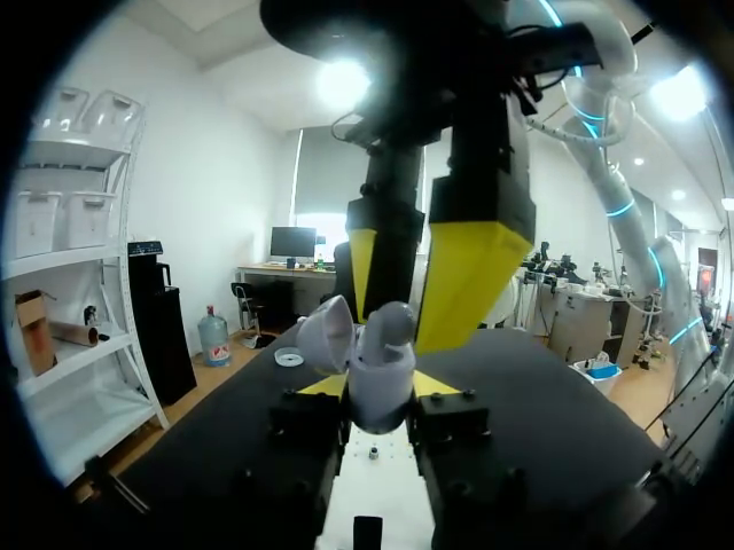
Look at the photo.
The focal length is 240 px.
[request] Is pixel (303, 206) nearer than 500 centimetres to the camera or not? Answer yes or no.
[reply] yes
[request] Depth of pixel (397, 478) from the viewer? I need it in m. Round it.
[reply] approx. 0.18 metres
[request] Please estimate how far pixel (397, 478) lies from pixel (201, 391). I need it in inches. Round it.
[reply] approx. 66 inches
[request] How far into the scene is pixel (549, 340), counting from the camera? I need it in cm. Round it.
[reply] approx. 161 centimetres
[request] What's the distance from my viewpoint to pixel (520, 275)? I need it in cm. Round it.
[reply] approx. 223 centimetres
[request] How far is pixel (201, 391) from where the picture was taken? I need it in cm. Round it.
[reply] approx. 119 centimetres
